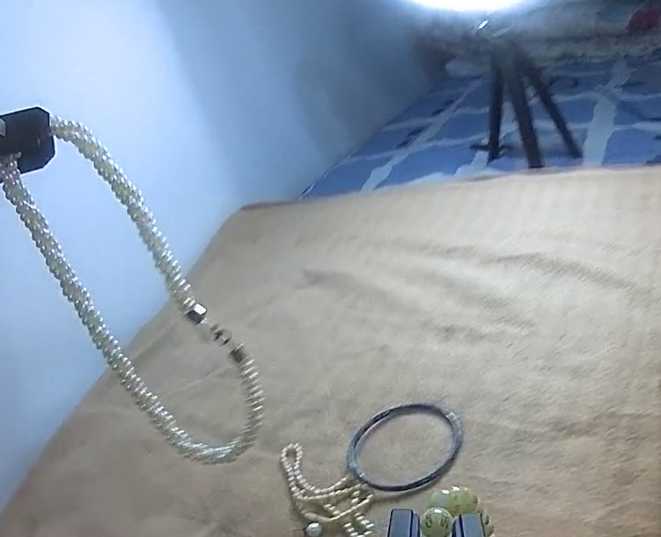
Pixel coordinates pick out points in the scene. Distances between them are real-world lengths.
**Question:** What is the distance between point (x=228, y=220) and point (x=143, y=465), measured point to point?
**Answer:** 0.411 metres

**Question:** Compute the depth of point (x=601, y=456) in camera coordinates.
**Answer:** 0.242 metres

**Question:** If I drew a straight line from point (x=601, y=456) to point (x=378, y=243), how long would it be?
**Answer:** 0.342 metres

